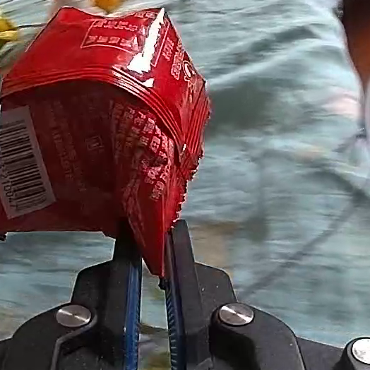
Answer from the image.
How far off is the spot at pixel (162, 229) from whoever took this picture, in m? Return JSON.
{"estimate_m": 0.102}
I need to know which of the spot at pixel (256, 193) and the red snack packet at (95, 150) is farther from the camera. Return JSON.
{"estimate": "spot at pixel (256, 193)"}
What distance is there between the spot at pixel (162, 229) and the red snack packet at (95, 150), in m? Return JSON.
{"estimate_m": 0.027}
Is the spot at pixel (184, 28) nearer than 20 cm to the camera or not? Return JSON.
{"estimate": false}
